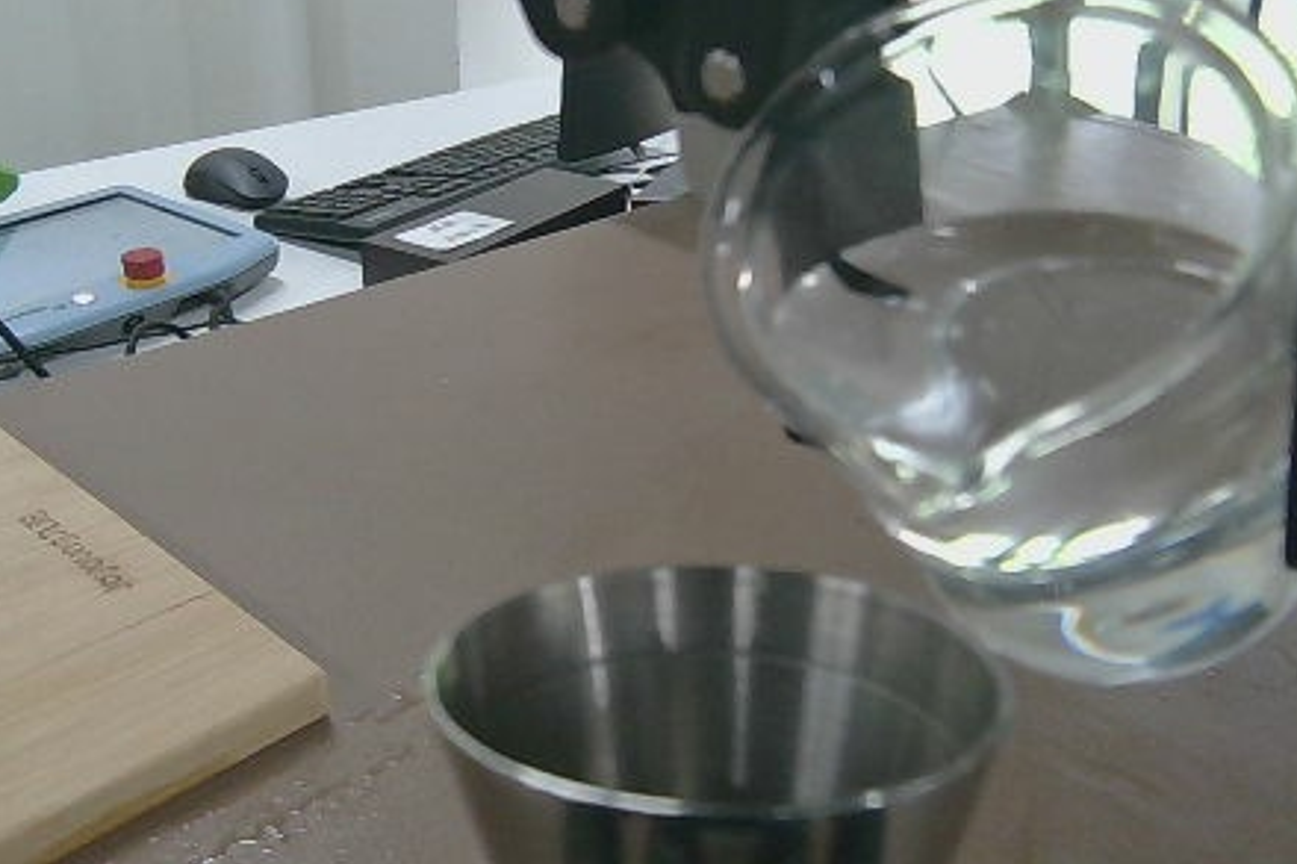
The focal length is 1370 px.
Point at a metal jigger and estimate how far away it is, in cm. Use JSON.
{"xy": [717, 762], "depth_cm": 13.2}
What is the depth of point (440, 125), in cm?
154.1
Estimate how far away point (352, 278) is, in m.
1.062
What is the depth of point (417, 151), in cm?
142.8
